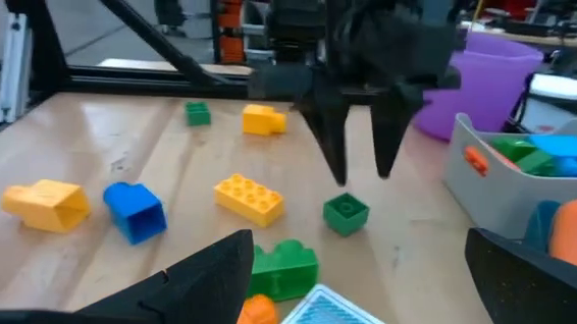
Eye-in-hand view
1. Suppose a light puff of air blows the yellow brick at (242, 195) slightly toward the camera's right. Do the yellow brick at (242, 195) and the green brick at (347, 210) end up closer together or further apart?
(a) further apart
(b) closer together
b
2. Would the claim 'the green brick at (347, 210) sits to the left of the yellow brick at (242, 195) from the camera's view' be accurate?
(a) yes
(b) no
b
